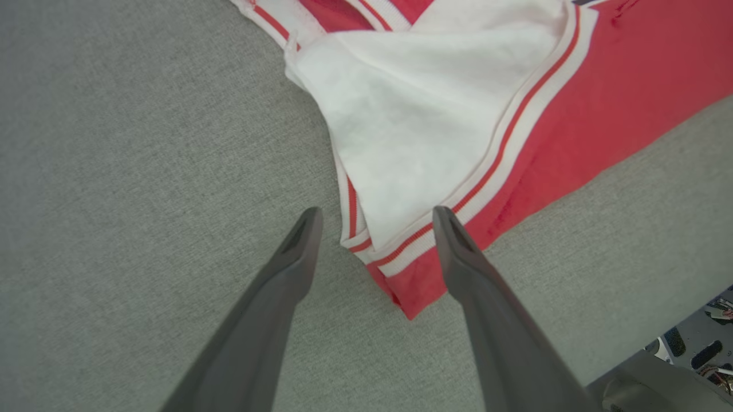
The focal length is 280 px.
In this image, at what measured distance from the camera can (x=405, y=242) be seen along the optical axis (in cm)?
14.1

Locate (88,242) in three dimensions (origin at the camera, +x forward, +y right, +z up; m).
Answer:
(0.145, -0.151, -0.026)

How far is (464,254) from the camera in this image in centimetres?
8.2

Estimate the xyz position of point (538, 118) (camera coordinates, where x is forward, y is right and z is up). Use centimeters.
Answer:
(13.8, 8.6, 3.8)

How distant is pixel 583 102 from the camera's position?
0.14 m

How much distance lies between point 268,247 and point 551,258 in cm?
15.5

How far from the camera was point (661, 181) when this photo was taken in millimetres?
153

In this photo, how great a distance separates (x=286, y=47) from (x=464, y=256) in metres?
0.13

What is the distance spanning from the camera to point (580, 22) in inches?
5.18

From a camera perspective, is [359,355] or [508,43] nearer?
[508,43]

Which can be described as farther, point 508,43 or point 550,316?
point 550,316

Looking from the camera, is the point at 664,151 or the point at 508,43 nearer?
the point at 508,43

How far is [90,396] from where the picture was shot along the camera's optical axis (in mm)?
149

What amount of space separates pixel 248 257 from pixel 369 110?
9.8cm

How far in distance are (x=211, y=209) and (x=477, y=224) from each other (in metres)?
0.14

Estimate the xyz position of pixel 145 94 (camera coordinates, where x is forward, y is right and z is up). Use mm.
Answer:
(142, -115, 53)

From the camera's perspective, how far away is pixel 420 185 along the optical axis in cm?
13.9

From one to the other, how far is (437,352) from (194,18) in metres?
0.22

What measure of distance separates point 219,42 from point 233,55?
10mm

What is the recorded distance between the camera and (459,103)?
135mm

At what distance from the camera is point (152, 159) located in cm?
14.3
